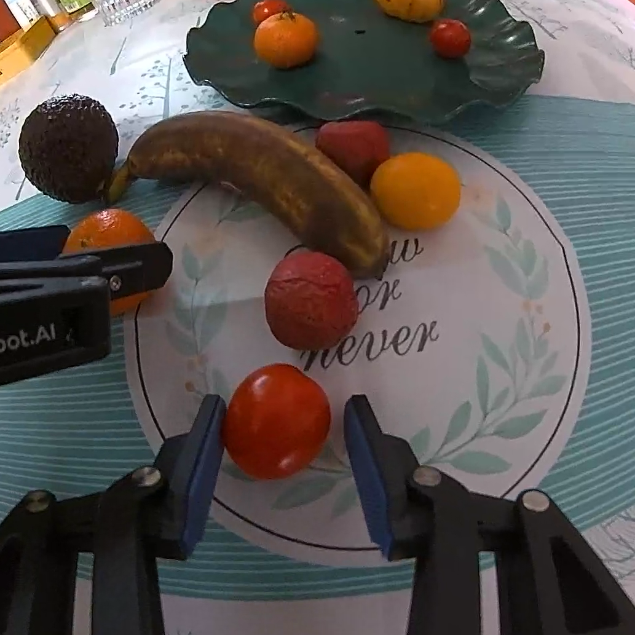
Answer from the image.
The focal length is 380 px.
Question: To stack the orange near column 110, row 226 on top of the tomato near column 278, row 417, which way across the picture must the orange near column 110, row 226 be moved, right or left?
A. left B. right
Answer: B. right

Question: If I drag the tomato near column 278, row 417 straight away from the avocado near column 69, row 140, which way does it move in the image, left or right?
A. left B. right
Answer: B. right

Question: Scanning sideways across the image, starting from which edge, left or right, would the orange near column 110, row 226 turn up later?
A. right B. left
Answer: A. right

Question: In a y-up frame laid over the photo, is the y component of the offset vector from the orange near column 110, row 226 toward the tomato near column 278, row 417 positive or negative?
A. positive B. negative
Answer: B. negative

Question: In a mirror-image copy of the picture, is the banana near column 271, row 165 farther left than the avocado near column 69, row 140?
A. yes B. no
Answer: A. yes

